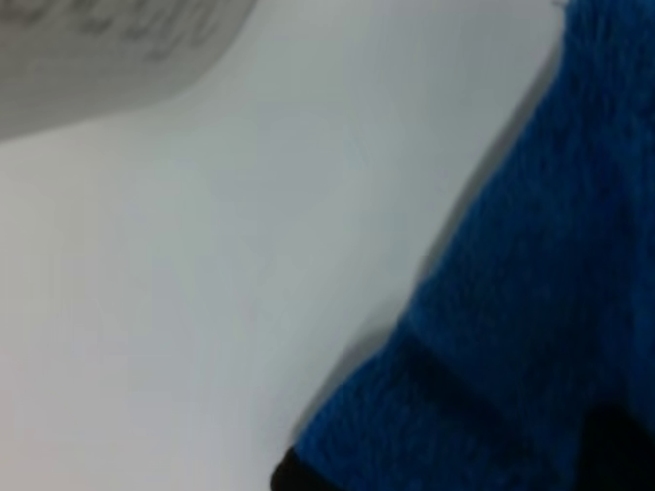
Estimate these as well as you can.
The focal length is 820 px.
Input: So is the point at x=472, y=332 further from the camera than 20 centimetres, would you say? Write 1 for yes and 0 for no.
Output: 0
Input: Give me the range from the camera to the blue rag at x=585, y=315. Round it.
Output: roughly 12 centimetres
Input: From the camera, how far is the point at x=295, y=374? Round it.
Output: roughly 15 centimetres
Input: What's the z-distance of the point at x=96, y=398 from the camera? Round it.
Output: roughly 16 centimetres
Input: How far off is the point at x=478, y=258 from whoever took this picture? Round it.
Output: roughly 13 centimetres
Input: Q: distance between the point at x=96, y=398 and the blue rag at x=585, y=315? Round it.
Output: roughly 9 centimetres
